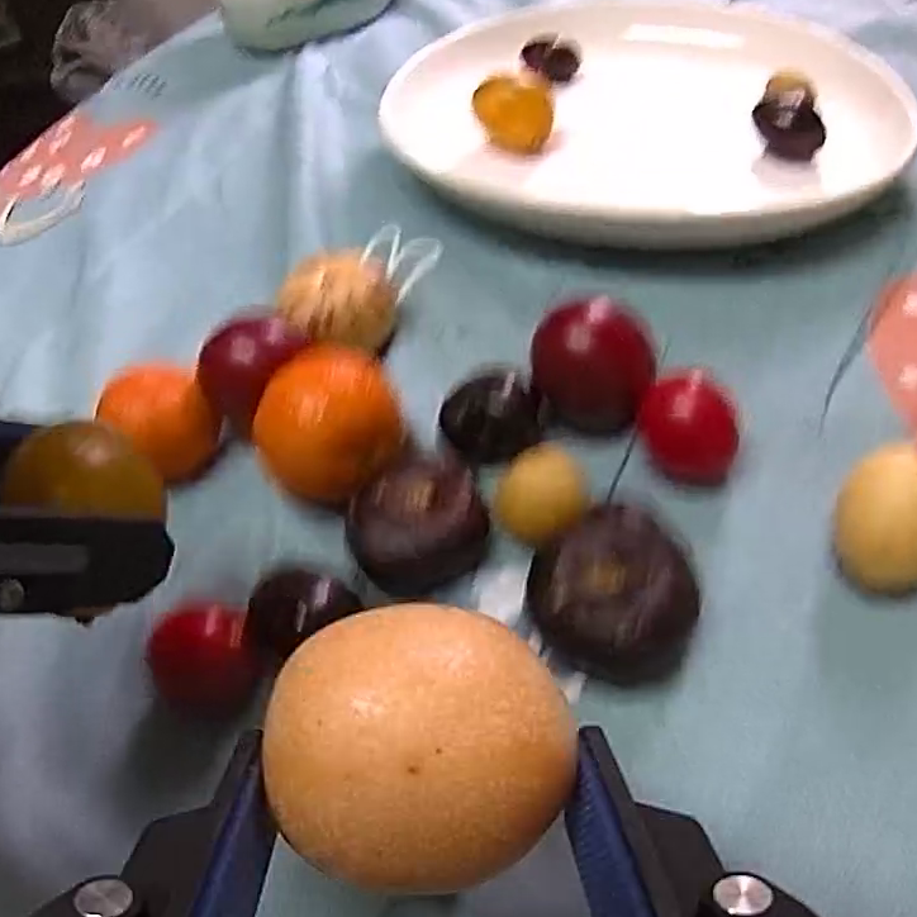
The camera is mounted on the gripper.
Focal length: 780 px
<question>Is the large tan round fruit near column 419, row 745 less than 2.1 cm wide from edge to edge? Write 1 for yes and 0 for no.</question>
<answer>0</answer>
<question>As seen in the frame, should the pale yellow fruit near column 897, row 528 be carried up or down to reach the plate near column 651, row 156?</question>
<answer>Up</answer>
<question>The pale yellow fruit near column 897, row 528 is fixed in place. Closer to the camera or farther from it: which way does the large tan round fruit near column 419, row 745 have to go to reach it?</question>
<answer>Farther</answer>
<question>To bring the dark fruit near column 497, row 413 to the plate near column 651, row 156, is the motion to the right or to the left in the image?</question>
<answer>Right</answer>
<question>Getting the pale yellow fruit near column 897, row 528 to the dark fruit near column 497, row 413 means moving it which way on screen, right or left?</question>
<answer>Left</answer>
